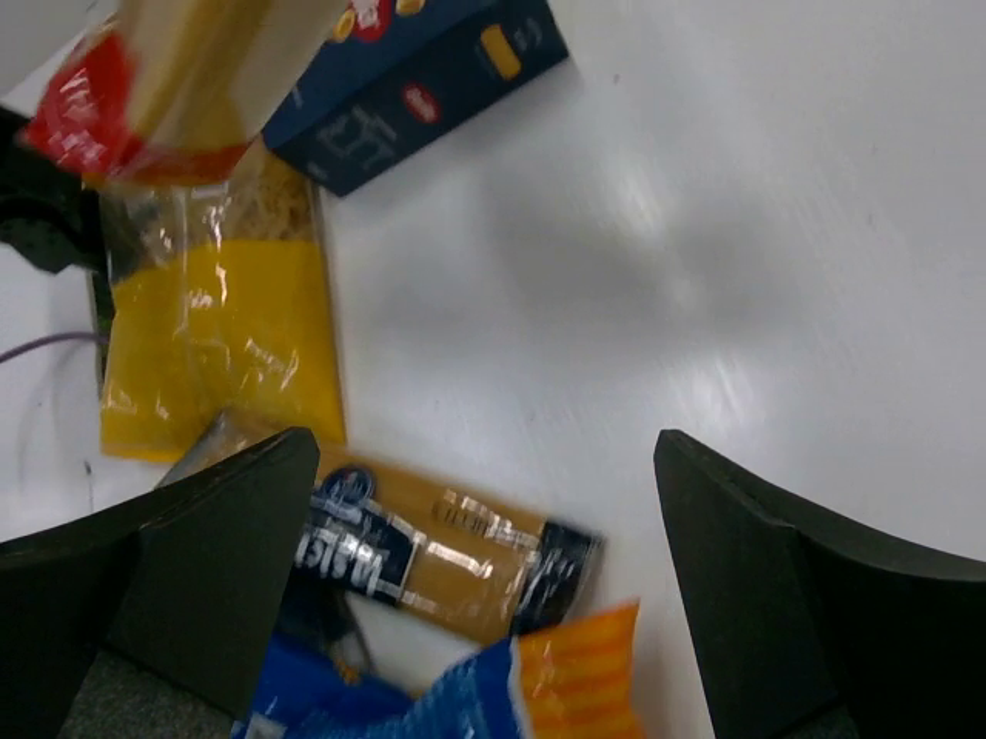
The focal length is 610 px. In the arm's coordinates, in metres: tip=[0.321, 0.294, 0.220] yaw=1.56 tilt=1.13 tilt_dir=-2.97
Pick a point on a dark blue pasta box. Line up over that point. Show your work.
Dark blue pasta box: pixel (405, 68)
Going straight down, the gripper lands at: (629, 477)
Gap right in the image ≈ -0.111 m
Gap up in the image ≈ 0.240 m
Image right, in the arm's axes = (cos(yaw), sin(yaw)) = (cos(1.56), sin(1.56)) = (0.011, 1.000)
Image up, in the arm's axes = (-sin(yaw), cos(yaw)) = (-1.000, 0.011)
Move = gap right * image right + gap up * image up = -0.111 * (0.011, 1.000) + 0.240 * (-1.000, 0.011) = (-0.241, -0.108) m
Target = tip + move = (0.321, 0.294) + (-0.241, -0.108) = (0.080, 0.186) m
Distance to move = sqrt((-0.241)^2 + (-0.108)^2) = 0.264 m
Lined up before moving (within 0.02 m)? 0.264 >= 0.02, so no
